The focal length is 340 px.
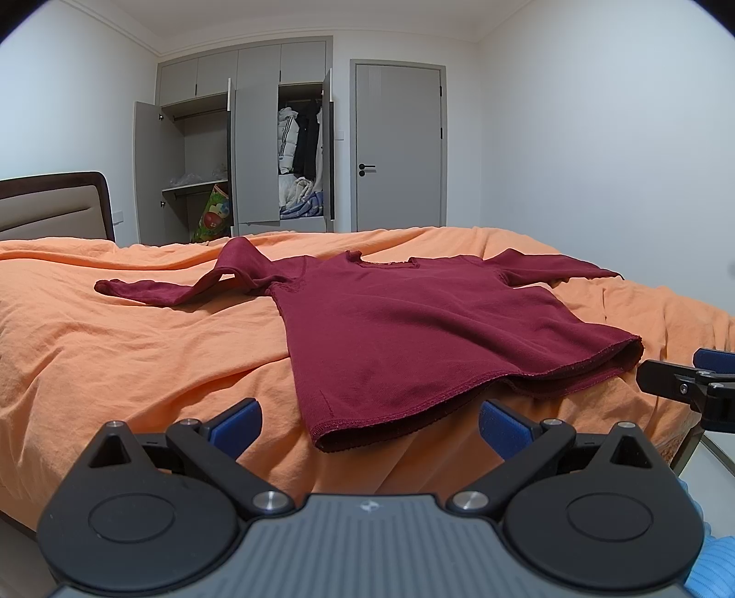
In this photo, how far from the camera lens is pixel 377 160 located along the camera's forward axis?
2.66 m

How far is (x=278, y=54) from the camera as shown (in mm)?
2158

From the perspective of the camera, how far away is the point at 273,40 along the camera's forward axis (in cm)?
209.1

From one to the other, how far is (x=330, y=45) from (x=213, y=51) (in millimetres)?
1032

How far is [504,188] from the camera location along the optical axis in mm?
2376

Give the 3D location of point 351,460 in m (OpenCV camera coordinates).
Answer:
(-0.014, 0.104, 0.228)

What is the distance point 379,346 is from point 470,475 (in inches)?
5.86

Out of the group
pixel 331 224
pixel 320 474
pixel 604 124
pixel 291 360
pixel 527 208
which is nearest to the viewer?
pixel 320 474

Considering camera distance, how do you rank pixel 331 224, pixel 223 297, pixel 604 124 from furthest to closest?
pixel 331 224
pixel 604 124
pixel 223 297

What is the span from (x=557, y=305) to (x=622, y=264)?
54.53 inches

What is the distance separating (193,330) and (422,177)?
2.75 m

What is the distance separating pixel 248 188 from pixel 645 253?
2797 millimetres

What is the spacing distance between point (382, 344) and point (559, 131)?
200.7 centimetres

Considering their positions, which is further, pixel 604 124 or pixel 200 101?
pixel 200 101

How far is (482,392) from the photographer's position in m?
0.26

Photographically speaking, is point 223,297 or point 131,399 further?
point 223,297

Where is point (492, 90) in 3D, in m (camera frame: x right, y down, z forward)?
(0.991, -1.820, 2.208)

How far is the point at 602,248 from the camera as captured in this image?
1.47 meters

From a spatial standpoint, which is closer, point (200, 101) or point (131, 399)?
point (131, 399)

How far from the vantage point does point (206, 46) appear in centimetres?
200.6

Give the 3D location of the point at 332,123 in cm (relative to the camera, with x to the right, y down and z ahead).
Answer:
(-30.3, -151.1, 239.6)

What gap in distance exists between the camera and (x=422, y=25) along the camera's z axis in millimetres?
2089

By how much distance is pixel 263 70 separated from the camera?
2205mm
